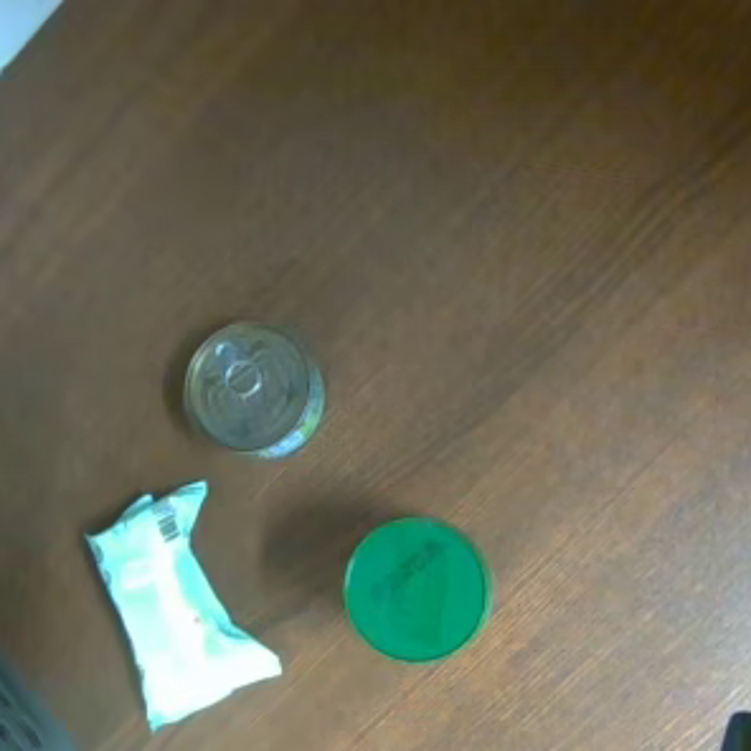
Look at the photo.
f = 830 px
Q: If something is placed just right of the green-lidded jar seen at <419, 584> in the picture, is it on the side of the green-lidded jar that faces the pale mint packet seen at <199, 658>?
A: no
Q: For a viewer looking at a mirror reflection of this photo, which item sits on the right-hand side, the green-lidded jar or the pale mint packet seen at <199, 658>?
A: the pale mint packet
